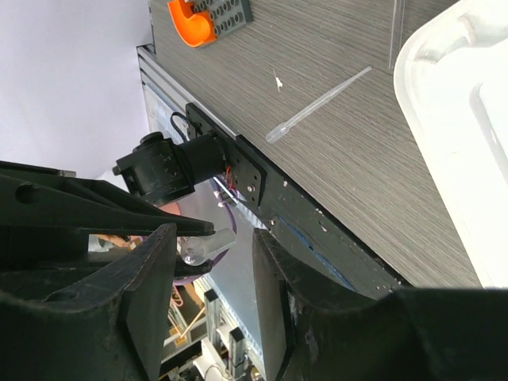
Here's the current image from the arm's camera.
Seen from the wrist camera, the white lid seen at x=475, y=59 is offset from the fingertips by 14 cm right.
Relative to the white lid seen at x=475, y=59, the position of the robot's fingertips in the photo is lower.
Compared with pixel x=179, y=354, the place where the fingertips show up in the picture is higher.
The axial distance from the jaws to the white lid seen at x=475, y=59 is 9 cm.
